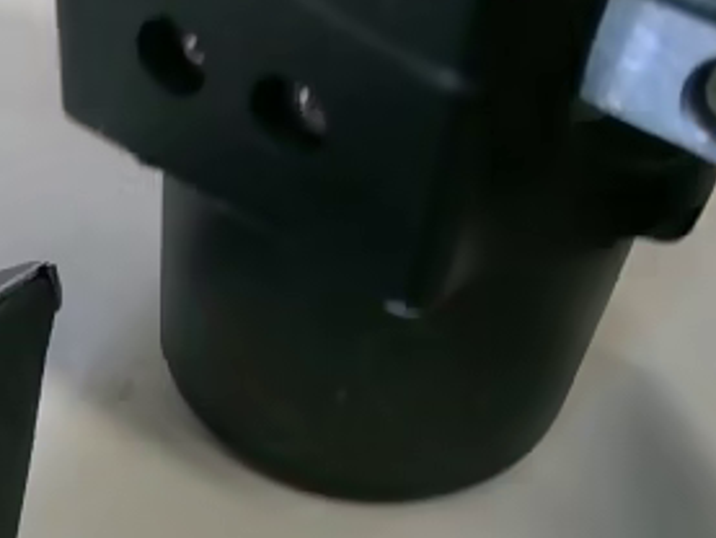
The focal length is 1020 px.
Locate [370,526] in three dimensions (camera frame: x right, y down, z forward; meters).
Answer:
(0.001, 0.026, 0.104)

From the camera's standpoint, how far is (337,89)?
6.2 cm

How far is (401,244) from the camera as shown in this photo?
65mm

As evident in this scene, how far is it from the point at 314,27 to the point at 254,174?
0.039 feet

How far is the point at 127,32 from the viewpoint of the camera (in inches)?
2.67

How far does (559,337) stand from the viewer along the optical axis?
0.307 ft

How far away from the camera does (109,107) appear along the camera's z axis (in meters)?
0.072

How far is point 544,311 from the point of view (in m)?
0.088

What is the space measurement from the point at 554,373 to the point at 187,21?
0.052 metres

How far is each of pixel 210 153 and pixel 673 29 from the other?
0.031m

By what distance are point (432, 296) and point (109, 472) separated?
5.0 cm

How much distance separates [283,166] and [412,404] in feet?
0.112

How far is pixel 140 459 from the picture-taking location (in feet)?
0.344

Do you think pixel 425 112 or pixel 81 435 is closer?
pixel 425 112

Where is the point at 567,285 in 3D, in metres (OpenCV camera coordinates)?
(0.018, 0.001, 0.087)

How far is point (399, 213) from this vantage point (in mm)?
64

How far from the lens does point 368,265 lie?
67 millimetres

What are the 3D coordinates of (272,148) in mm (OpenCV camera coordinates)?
(-6, -8, 66)
